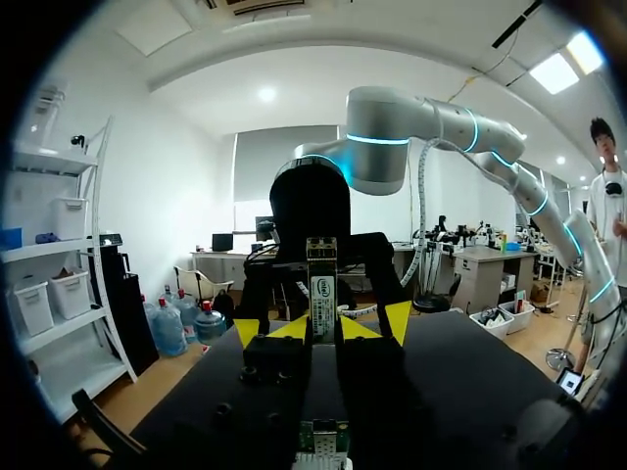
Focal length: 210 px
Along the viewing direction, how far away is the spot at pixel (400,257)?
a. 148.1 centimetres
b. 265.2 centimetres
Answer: b
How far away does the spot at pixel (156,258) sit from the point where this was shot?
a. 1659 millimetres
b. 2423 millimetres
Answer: a
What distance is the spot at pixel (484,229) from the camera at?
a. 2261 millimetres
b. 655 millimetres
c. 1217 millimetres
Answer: a
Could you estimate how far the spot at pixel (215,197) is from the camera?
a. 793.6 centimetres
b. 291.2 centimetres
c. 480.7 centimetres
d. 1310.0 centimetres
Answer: b
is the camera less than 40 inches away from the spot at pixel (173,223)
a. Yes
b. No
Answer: b
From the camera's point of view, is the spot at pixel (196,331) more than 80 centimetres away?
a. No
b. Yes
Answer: b
